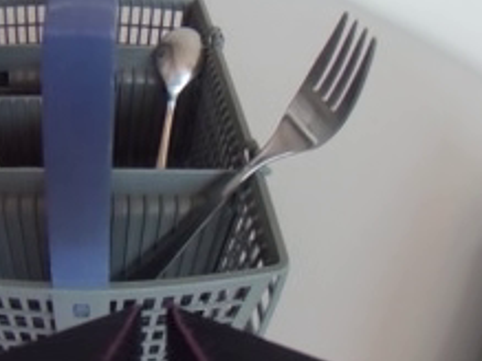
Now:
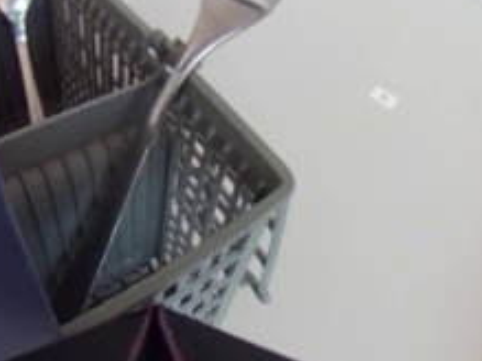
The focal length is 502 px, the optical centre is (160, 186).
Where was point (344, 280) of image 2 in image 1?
[291, 202]
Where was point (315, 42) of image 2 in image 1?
[268, 61]
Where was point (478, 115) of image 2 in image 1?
[392, 109]
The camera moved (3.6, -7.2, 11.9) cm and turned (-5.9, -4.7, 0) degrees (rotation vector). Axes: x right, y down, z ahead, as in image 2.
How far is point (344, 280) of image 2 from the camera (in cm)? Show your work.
In image 1: (291, 202)
Lens distortion: too large to triangulate
Depth: about 23.4 cm
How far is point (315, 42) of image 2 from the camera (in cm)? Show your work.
In image 1: (268, 61)
Lens distortion: too large to triangulate
Depth: about 35.2 cm
